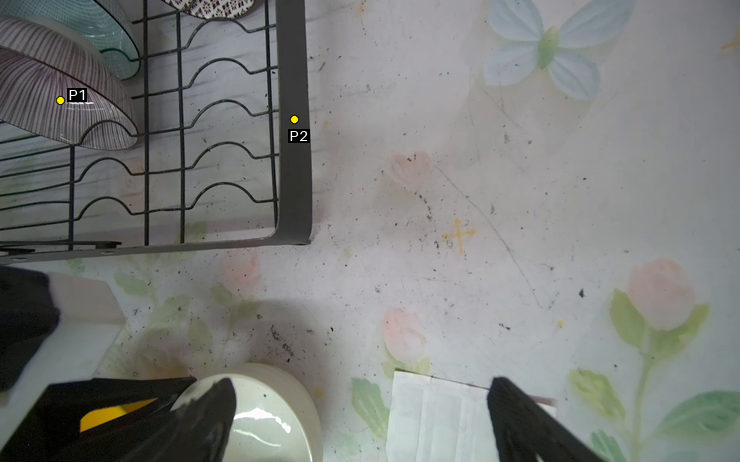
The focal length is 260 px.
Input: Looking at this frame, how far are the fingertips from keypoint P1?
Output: 36.6 centimetres
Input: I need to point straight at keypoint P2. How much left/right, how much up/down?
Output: 4.5 centimetres to the left, 7.9 centimetres up
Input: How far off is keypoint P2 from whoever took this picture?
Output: 17.7 centimetres
